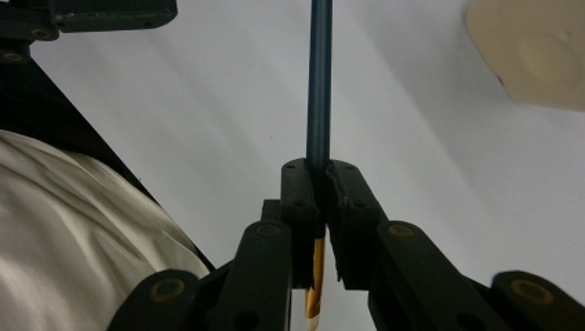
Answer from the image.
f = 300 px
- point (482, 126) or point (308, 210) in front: point (308, 210)
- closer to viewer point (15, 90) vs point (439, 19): point (439, 19)
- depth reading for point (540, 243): 9 inches
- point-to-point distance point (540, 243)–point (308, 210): 10 inches
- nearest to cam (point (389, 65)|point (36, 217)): point (389, 65)
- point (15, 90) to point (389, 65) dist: 14 inches
